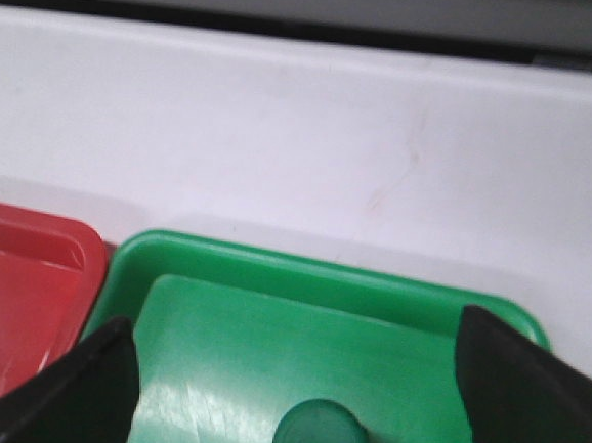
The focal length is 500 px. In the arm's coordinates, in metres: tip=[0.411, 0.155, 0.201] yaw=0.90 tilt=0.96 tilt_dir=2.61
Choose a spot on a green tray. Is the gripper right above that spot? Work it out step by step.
Green tray: pixel (248, 334)
Spot straight below the gripper: (354, 429)
Gap right in the picture ≈ -0.066 m
Gap up in the picture ≈ 0.069 m
Picture right, in the arm's axes = (cos(yaw), sin(yaw)) = (cos(0.90), sin(0.90)) = (0.622, 0.783)
Picture up, in the arm's axes = (-sin(yaw), cos(yaw)) = (-0.783, 0.622)
Move = gap right * picture right + gap up * picture up = -0.066 * (0.622, 0.783) + 0.069 * (-0.783, 0.622) = (-0.095, -0.009) m
Target = tip + move = (0.411, 0.155) + (-0.095, -0.009) = (0.316, 0.146) m
Length of the move = sqrt((-0.095)^2 + (-0.009)^2) = 0.095 m
Lined up (within 0.02 m)? 0.095 >= 0.02, so no
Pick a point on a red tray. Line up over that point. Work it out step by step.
Red tray: pixel (36, 264)
Spot straight below the gripper: (354, 429)
Gap right in the picture ≈ -0.204 m
Gap up in the picture ≈ 0.123 m
Picture right, in the arm's axes = (cos(yaw), sin(yaw)) = (cos(0.90), sin(0.90)) = (0.622, 0.783)
Picture up, in the arm's axes = (-sin(yaw), cos(yaw)) = (-0.783, 0.622)
Move = gap right * picture right + gap up * picture up = -0.204 * (0.622, 0.783) + 0.123 * (-0.783, 0.622) = (-0.223, -0.083) m
Target = tip + move = (0.411, 0.155) + (-0.223, -0.083) = (0.188, 0.072) m
Length of the move = sqrt((-0.223)^2 + (-0.083)^2) = 0.238 m
Lined up already (within 0.02 m)? 0.238 >= 0.02, so no
